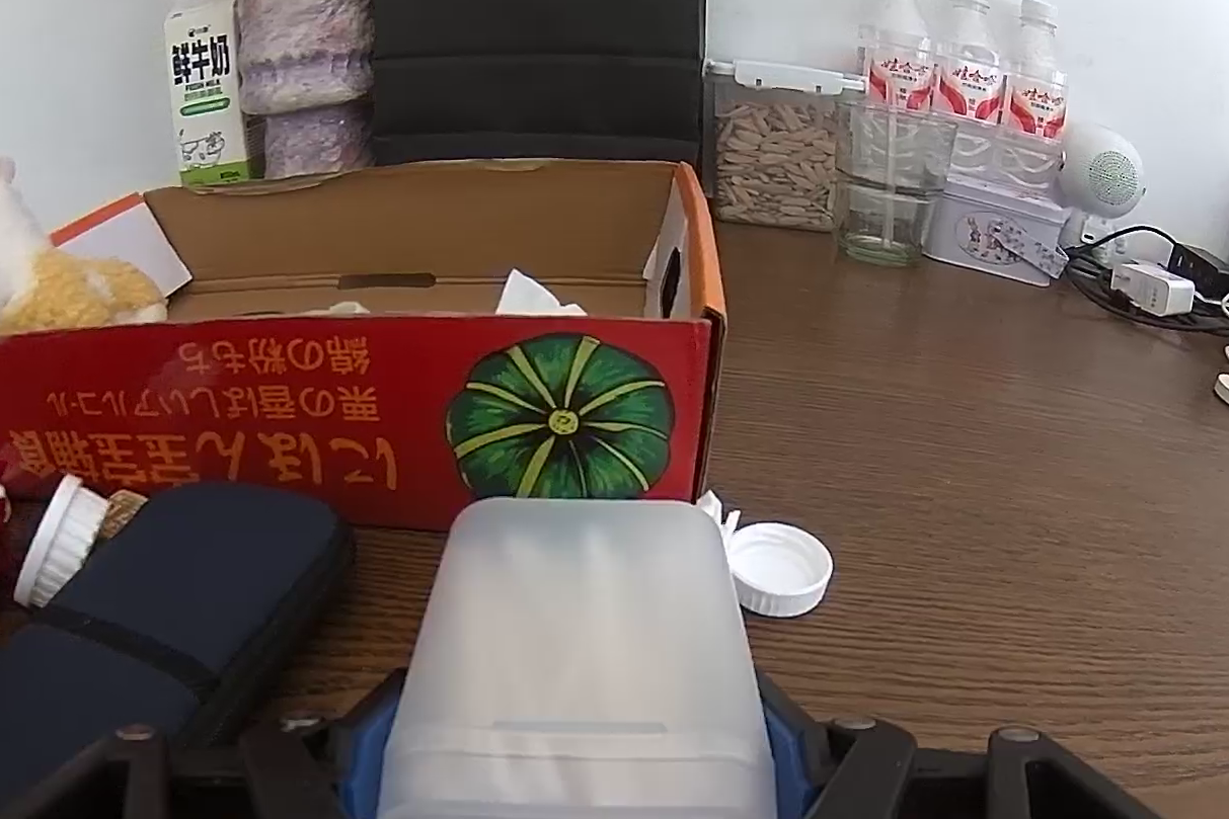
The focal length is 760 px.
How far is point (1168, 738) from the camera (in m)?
0.152
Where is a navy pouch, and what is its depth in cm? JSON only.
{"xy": [153, 607], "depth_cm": 15.4}
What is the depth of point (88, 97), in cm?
65.3
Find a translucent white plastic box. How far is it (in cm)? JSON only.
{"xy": [579, 638], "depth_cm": 12.1}
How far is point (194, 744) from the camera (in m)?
0.132
